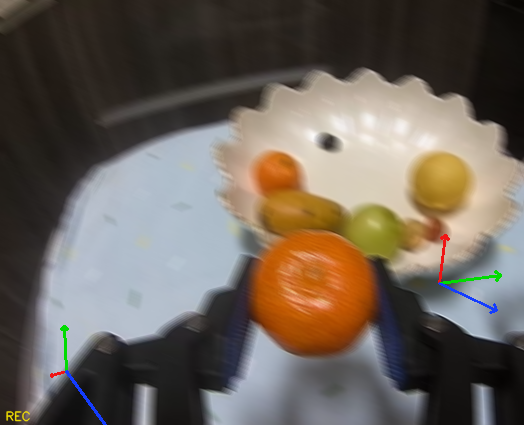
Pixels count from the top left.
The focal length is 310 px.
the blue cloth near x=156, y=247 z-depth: 0.296 m
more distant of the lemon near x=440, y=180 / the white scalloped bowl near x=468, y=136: the white scalloped bowl
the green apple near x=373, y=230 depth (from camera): 0.216 m
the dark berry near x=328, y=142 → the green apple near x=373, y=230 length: 0.156 m
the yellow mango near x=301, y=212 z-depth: 0.240 m
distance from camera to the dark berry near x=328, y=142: 0.341 m
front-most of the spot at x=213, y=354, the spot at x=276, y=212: the spot at x=213, y=354
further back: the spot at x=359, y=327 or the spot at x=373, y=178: the spot at x=373, y=178
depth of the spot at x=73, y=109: 0.632 m
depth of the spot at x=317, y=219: 0.239 m
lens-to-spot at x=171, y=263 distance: 0.282 m
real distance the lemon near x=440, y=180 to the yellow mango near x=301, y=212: 0.125 m
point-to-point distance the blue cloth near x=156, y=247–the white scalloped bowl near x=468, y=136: 0.347 m
